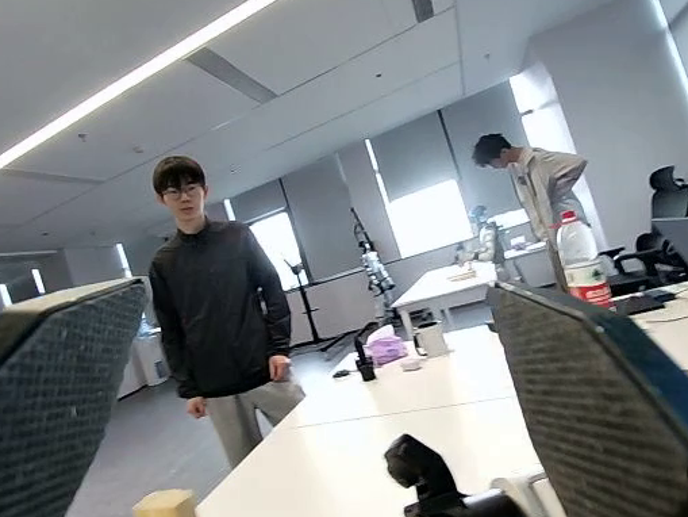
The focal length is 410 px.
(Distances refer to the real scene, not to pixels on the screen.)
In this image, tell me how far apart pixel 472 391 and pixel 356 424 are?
27.2cm

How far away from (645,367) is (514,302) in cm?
2.7

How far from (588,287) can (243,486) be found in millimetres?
946

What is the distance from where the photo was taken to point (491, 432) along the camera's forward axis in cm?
72.0

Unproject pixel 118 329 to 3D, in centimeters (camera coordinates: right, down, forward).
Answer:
(-4.3, 1.4, 7.7)

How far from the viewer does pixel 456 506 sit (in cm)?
25.6

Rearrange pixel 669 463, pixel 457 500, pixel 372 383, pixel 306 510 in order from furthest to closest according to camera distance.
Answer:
pixel 372 383, pixel 306 510, pixel 457 500, pixel 669 463

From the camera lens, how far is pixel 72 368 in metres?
0.064

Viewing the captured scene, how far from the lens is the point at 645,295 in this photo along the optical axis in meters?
1.231

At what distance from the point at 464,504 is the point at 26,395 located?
27.9cm

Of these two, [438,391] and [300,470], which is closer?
[300,470]

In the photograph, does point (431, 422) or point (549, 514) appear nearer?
point (549, 514)

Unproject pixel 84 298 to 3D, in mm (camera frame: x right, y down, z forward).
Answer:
(-44, 7, 67)

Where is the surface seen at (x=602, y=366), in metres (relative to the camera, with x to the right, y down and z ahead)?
(0.035, 0.015, 0.058)

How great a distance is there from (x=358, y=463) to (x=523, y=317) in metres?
0.760

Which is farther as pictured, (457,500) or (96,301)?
(457,500)

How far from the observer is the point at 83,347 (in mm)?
67

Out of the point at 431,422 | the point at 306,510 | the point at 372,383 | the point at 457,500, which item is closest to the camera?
the point at 457,500

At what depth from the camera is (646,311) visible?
3.635ft

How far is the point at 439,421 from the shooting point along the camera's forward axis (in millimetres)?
821

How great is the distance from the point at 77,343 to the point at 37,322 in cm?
1.0

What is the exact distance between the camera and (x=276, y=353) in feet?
4.833

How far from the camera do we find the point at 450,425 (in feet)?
2.581
